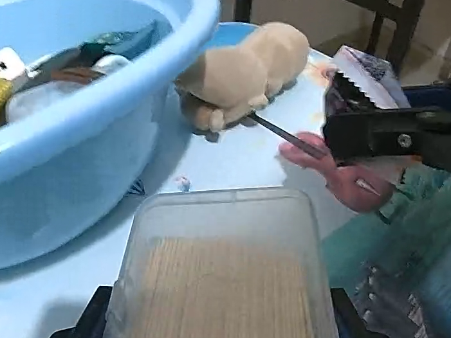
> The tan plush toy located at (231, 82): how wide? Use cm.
4.2 centimeters
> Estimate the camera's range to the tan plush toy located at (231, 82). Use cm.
22.0 centimeters
